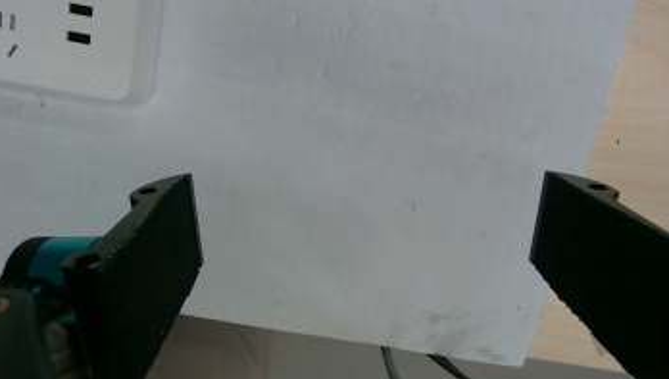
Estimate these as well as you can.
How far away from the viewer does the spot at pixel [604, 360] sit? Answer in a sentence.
It's roughly 30.9 cm from the lens.
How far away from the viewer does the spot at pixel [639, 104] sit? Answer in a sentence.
It's roughly 27.9 cm from the lens.
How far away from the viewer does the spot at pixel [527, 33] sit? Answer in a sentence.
It's roughly 25.1 cm from the lens.
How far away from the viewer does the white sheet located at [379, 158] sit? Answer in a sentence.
It's roughly 26.0 cm from the lens.
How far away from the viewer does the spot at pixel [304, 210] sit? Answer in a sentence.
It's roughly 26.4 cm from the lens.
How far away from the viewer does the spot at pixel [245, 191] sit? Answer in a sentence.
It's roughly 26.1 cm from the lens.
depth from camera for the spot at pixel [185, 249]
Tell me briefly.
9.7 cm from the camera.
